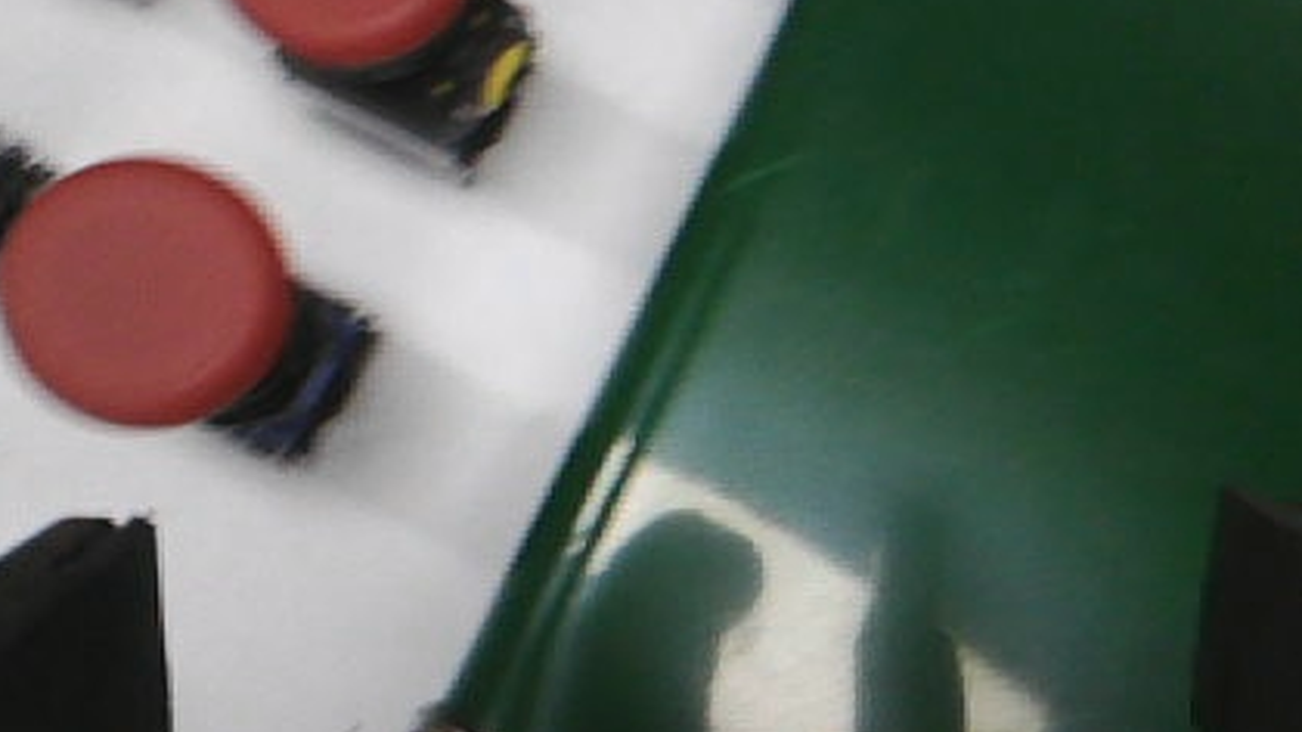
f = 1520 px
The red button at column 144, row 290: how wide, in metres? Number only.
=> 0.036
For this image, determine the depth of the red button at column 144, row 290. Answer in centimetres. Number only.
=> 20.1
